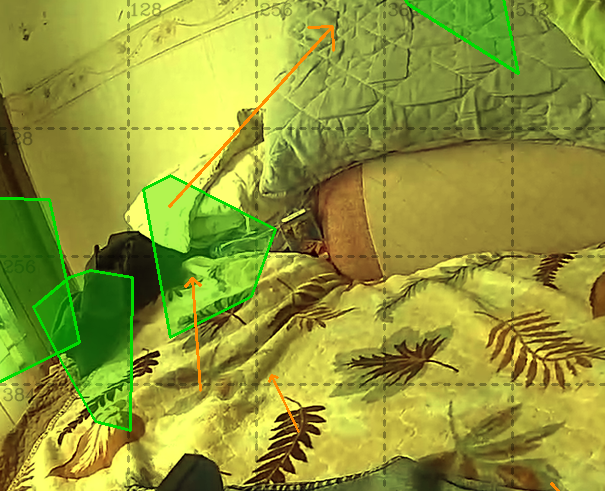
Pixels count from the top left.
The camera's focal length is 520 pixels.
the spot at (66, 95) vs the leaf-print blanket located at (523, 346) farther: the spot at (66, 95)
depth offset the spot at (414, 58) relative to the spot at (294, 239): -122 mm
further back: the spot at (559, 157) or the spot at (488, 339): the spot at (559, 157)
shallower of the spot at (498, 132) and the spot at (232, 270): the spot at (498, 132)
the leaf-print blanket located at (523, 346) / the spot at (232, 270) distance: 530 mm
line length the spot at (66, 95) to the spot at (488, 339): 1233 mm
